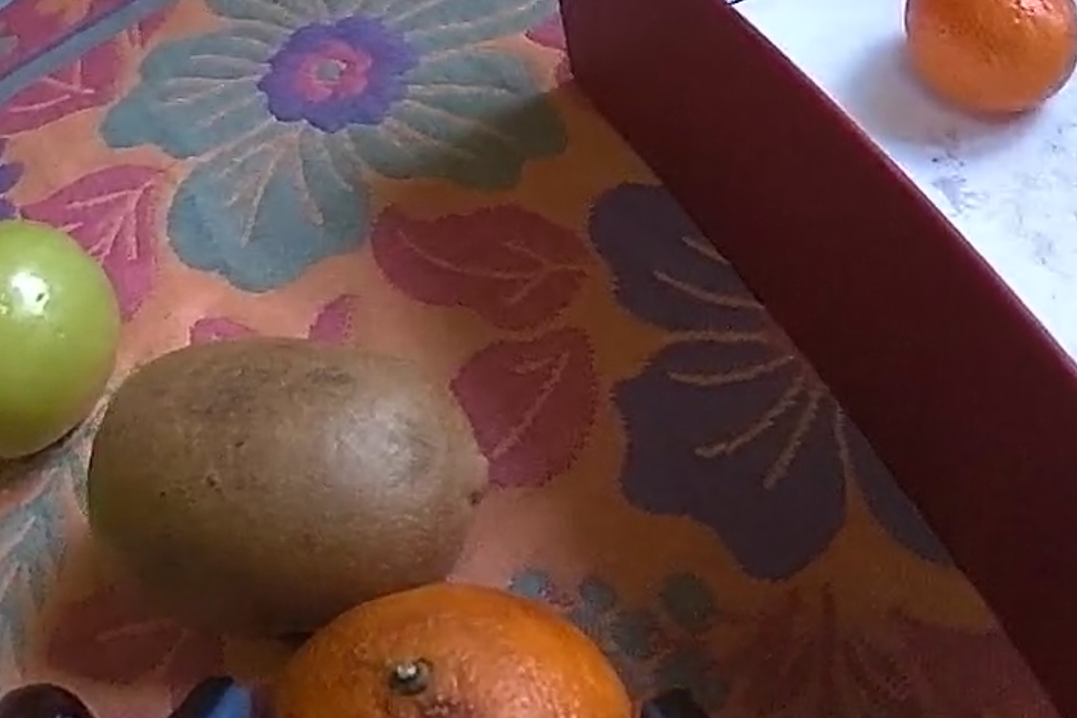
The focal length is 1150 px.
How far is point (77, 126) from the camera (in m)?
0.301
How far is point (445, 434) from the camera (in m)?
0.184
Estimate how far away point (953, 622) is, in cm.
18.4
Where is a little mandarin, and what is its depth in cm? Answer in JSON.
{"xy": [994, 28], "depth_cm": 21.4}
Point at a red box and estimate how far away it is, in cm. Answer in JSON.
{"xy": [907, 347], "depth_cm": 17.2}
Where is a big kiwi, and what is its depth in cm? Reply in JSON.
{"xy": [286, 485], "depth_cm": 17.4}
